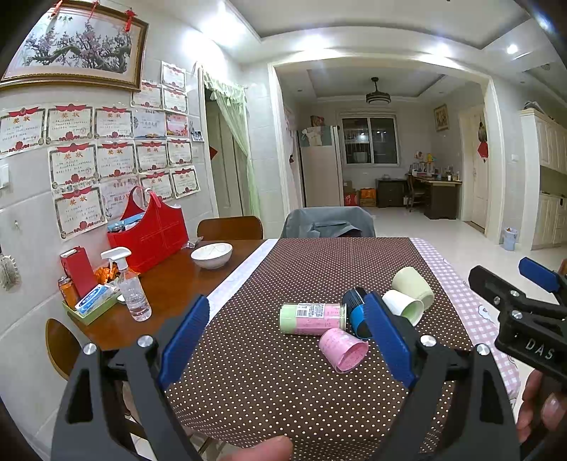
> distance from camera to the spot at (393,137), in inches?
169.9
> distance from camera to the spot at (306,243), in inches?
37.6
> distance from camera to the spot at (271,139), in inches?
94.8
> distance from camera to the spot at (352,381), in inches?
11.7
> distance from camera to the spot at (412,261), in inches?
26.0
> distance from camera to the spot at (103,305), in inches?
20.5
